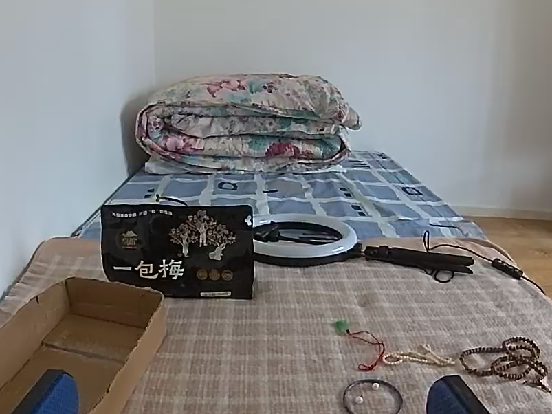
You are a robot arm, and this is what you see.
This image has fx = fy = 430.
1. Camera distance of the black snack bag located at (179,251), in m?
Roughly 0.643 metres.
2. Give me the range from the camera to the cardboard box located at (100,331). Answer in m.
The cardboard box located at (100,331) sits about 0.558 metres away.
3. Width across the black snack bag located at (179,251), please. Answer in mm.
Looks like 142 millimetres.
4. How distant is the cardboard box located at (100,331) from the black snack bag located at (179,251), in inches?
Looks like 6.8 inches.
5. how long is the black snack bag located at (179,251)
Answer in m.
close to 0.238 metres
